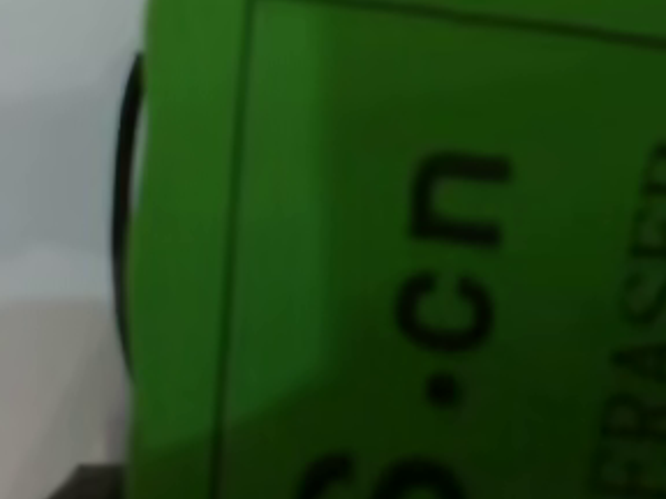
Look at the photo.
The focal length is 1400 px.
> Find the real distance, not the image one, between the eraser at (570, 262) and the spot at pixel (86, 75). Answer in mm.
approximately 53 mm
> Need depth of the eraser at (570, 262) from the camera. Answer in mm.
approximately 93 mm
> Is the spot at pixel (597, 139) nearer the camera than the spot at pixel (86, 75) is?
yes
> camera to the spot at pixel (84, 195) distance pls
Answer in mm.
approximately 132 mm
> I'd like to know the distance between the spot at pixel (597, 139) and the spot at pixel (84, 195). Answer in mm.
approximately 58 mm
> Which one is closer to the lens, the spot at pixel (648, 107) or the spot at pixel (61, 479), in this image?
the spot at pixel (648, 107)
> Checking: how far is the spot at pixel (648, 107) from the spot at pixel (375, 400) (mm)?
approximately 27 mm
